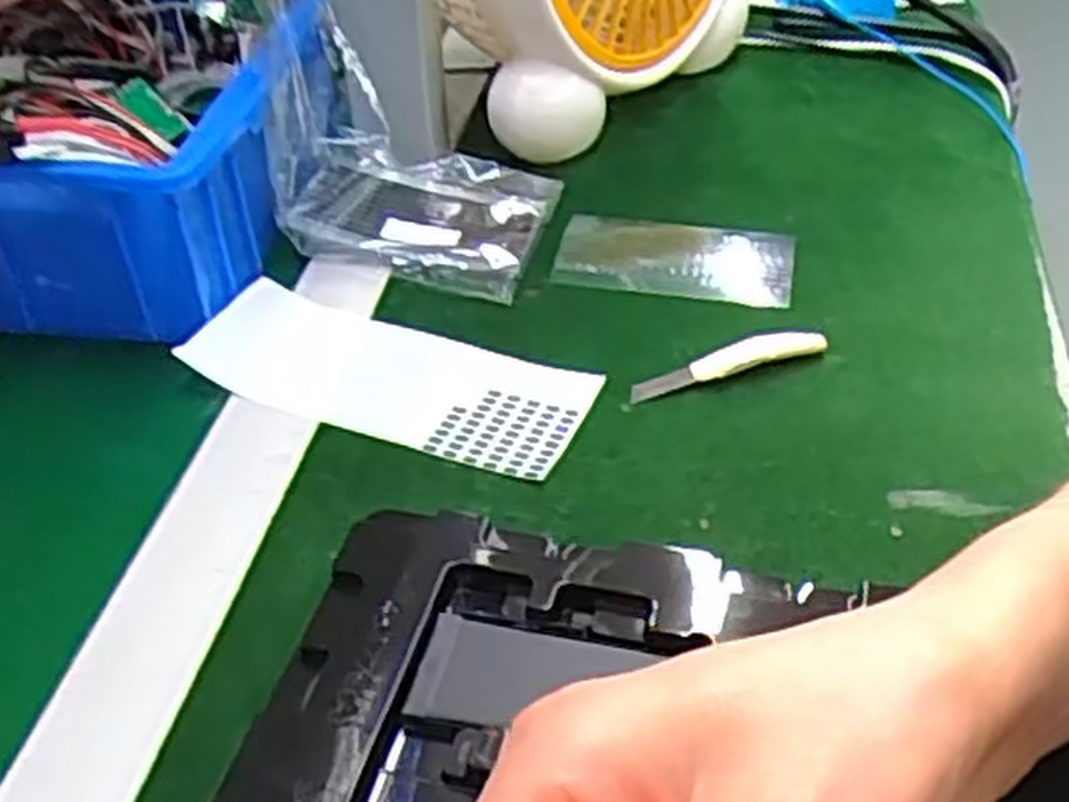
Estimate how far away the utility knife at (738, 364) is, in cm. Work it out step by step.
Edges: (630, 389), (824, 336)
Physical span across the line of sight ≈ 8.3 cm
Span in the image = sqrt((824 - 630)^2 + (389 - 336)^2) = 201 px
Focal length ≈ 1130 px
Distance = focal length * physical span / span in the image = 1130 * 8.3 / 201 = 46.7 cm
